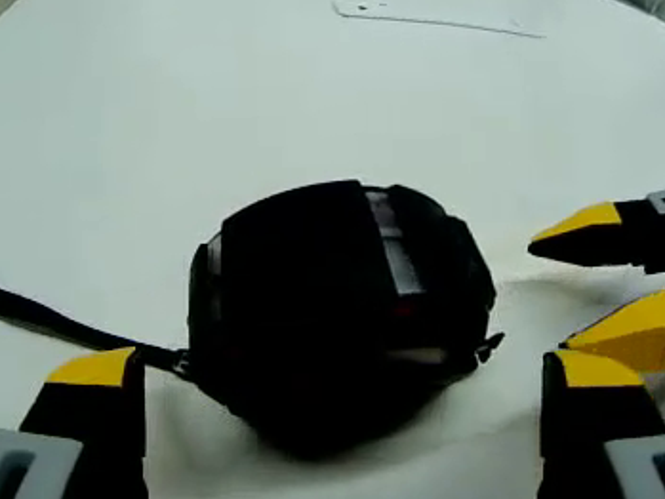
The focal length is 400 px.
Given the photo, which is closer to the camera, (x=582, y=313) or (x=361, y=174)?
(x=582, y=313)

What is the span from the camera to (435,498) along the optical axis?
0.124 metres

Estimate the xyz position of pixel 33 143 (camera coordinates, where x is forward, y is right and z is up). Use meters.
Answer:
(0.203, -0.198, 0.057)

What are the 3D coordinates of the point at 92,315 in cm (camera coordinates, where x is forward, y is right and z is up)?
(15.0, -10.3, -3.3)

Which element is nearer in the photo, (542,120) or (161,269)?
(161,269)

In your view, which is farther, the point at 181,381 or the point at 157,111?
the point at 157,111

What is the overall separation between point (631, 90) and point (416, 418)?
0.506 metres

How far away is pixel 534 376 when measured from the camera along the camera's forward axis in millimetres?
157

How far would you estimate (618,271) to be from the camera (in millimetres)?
197

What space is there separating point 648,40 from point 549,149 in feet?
2.617

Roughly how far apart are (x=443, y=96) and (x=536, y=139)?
0.082 m

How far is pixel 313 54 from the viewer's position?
0.306 metres

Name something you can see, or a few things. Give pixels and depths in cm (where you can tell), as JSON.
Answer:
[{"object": "case", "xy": [342, 299], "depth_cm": 8.3}, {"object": "strap", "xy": [16, 313]}]

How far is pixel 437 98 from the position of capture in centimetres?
28.7

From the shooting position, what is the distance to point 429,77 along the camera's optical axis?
30.7 cm

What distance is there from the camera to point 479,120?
27.5 cm

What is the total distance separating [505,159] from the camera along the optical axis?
250 millimetres

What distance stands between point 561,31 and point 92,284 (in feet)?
2.186
